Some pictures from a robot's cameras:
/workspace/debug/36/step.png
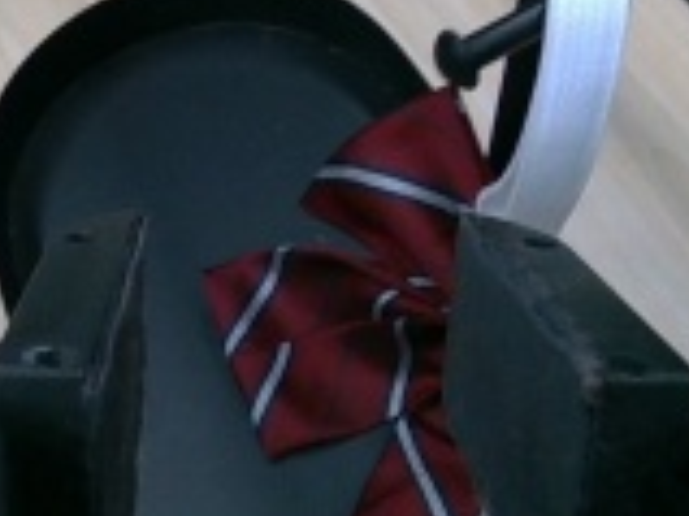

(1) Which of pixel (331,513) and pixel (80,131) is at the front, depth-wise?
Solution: Pixel (331,513).
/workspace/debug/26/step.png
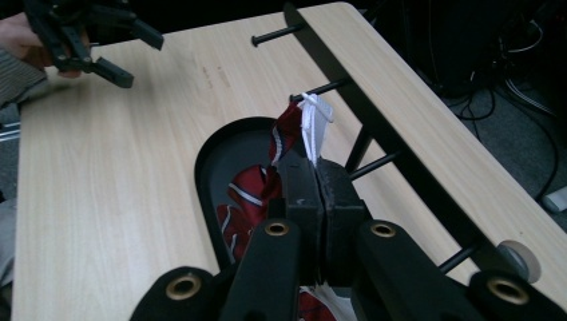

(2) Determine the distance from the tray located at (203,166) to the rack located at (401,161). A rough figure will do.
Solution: 26 centimetres.
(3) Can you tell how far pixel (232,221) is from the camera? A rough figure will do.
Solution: 33 centimetres.
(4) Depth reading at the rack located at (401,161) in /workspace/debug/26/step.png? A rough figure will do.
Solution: 18 centimetres.
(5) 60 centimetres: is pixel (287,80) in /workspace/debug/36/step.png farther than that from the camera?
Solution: No.
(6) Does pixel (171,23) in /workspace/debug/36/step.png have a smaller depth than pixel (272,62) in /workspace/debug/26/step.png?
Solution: Yes.
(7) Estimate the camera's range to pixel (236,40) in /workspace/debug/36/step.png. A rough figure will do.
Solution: 36 centimetres.
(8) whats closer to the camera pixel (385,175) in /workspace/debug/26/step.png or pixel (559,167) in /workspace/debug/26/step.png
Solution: Pixel (385,175) in /workspace/debug/26/step.png.
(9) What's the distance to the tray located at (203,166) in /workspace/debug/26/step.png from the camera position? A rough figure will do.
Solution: 37 centimetres.
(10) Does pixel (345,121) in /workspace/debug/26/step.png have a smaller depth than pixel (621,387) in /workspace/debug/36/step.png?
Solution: No.
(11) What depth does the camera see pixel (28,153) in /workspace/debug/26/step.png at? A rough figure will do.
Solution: 38 centimetres.
